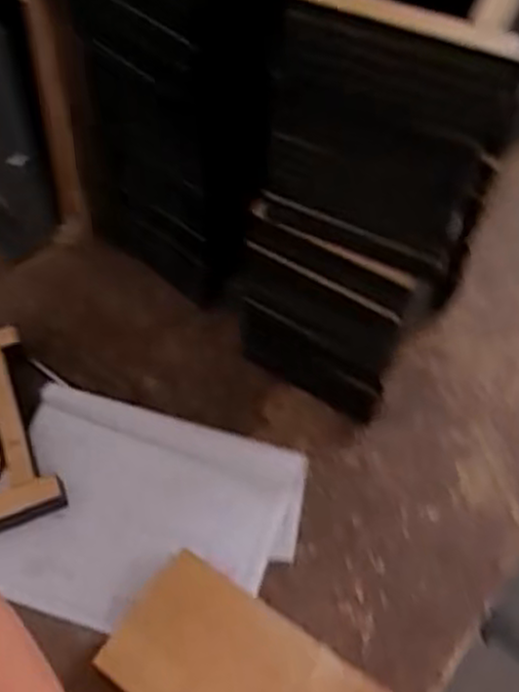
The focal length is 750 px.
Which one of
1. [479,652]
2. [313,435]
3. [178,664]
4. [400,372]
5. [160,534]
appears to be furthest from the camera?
[479,652]

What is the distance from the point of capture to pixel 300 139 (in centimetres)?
67.3

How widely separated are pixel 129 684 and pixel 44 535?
187 millimetres

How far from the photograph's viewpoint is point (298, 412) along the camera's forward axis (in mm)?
932

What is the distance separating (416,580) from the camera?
0.799m

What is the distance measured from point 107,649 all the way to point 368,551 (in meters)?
0.283

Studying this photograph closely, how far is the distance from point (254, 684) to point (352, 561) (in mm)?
170

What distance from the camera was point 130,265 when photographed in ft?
3.320

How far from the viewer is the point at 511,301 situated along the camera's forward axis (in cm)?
104.9

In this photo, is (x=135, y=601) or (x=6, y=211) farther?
(x=6, y=211)

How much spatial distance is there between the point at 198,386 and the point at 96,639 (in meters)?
0.318

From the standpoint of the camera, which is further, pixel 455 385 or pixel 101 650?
pixel 455 385

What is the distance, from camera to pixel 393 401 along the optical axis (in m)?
1.004

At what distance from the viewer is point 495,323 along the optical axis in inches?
40.67

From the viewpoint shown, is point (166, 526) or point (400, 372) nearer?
point (166, 526)

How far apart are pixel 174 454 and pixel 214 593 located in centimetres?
17.2

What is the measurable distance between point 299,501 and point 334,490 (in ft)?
0.168

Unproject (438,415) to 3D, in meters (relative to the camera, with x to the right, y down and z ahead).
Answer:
(0.226, 0.087, 0.940)

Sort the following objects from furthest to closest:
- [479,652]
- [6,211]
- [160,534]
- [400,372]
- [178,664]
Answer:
[6,211] > [479,652] > [400,372] > [160,534] > [178,664]

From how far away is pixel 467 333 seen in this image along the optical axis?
1025 mm

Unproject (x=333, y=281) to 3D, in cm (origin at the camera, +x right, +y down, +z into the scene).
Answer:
(7.6, -6.7, 76.2)

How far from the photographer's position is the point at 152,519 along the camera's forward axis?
83.0cm

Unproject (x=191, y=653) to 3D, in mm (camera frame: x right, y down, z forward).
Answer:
(-62, 285, 714)
